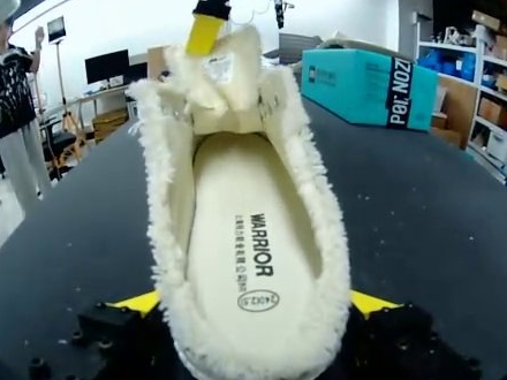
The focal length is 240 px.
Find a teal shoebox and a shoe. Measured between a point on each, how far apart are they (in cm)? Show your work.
Teal shoebox: pixel (369, 88), depth ~ 37.6 cm
Shoe: pixel (256, 243), depth ~ 11.3 cm
Gap across the image ~ 31.4 cm
Depth gap = 37.6 - 11.3 = 26.3 cm
Straight-line distance = sqrt(gap across the image**2 + depth gap**2) = sqrt(31.4**2 + 26.3**2) = 41.0 cm
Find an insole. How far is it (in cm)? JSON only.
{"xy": [254, 268], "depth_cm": 10.2}
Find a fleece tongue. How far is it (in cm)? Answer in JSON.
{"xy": [218, 82], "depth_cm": 15.5}
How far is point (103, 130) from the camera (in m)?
2.405
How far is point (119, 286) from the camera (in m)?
0.125
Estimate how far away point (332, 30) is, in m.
2.729
